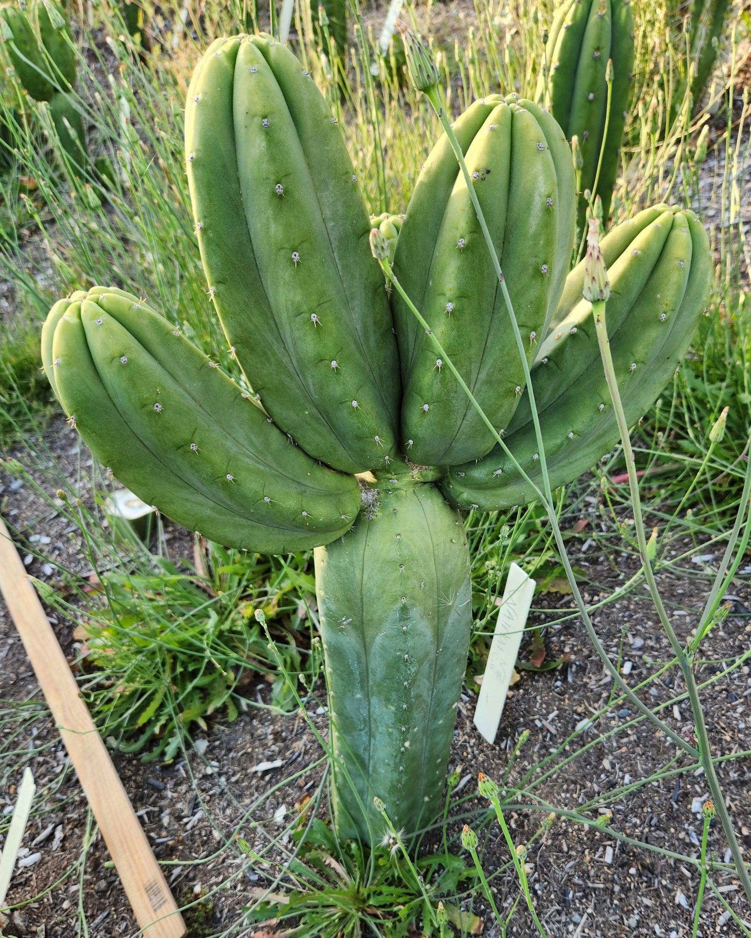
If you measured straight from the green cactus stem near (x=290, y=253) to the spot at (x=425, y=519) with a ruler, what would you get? approximately 19.3 cm
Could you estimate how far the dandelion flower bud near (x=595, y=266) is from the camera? approximately 41.3 cm
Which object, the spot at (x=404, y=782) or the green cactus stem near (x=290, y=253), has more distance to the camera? the spot at (x=404, y=782)
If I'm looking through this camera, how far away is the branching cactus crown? approximately 58.9 cm
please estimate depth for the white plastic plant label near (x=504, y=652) approximately 76.5 cm
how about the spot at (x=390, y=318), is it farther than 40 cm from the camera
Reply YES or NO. YES
